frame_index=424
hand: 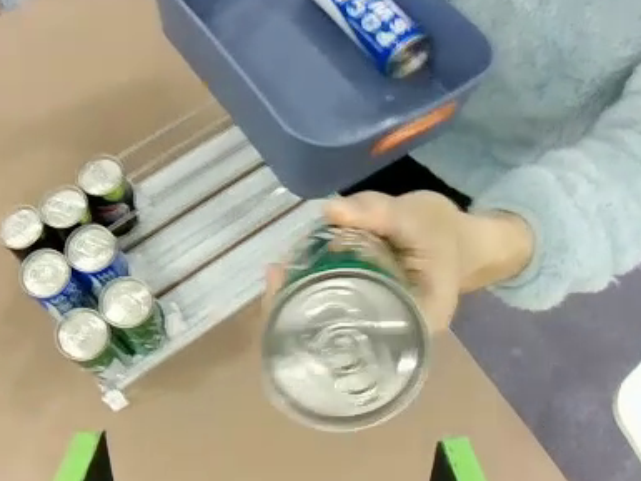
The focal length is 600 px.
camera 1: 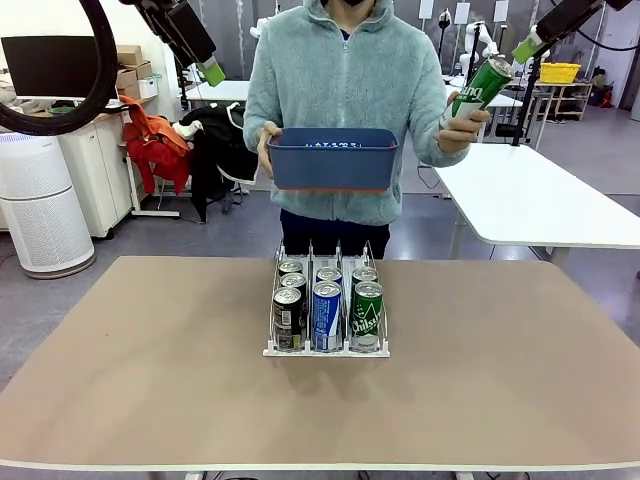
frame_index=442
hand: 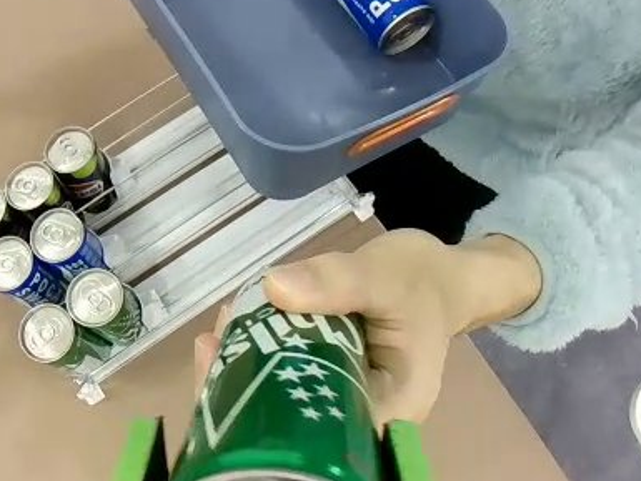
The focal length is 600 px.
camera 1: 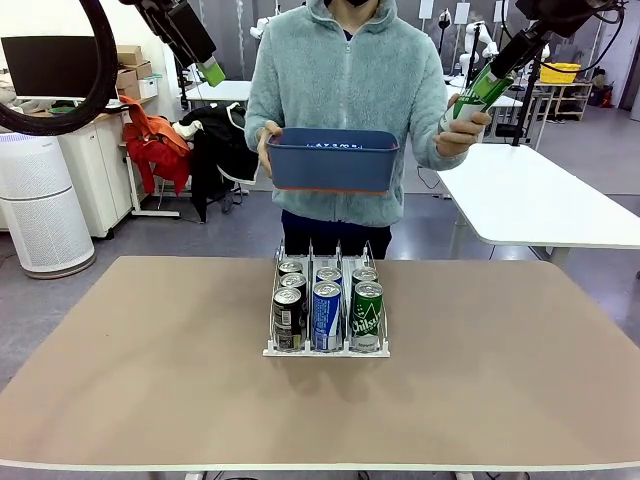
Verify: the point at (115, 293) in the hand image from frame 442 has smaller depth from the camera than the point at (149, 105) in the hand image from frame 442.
yes
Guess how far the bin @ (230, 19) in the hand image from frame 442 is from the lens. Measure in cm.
44.1
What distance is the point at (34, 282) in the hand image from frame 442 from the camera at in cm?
50.1
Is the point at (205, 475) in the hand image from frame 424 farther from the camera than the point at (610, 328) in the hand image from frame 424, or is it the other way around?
point at (610, 328) in the hand image from frame 424
